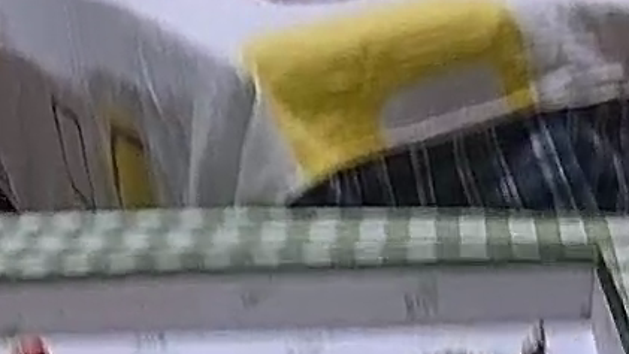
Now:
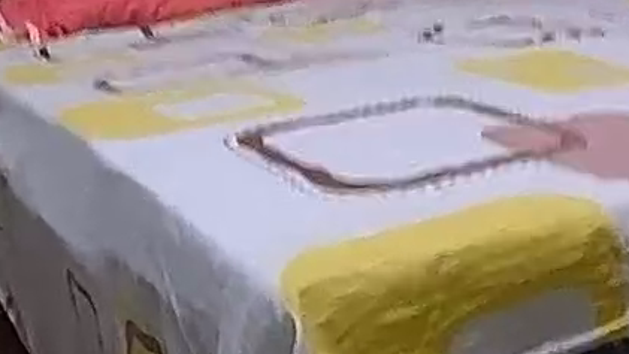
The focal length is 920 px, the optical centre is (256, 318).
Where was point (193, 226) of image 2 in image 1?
[168, 28]
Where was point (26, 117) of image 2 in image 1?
out of view
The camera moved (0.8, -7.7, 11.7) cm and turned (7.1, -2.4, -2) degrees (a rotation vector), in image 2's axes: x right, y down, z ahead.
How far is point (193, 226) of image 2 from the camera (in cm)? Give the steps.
Same point in image 1: (168, 28)
Lens distortion: too large to triangulate
Estimated depth ≈ 56.4 cm
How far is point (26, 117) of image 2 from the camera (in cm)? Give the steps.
Same point in image 1: out of view, so can't triangulate
Estimated depth ≈ 109.5 cm
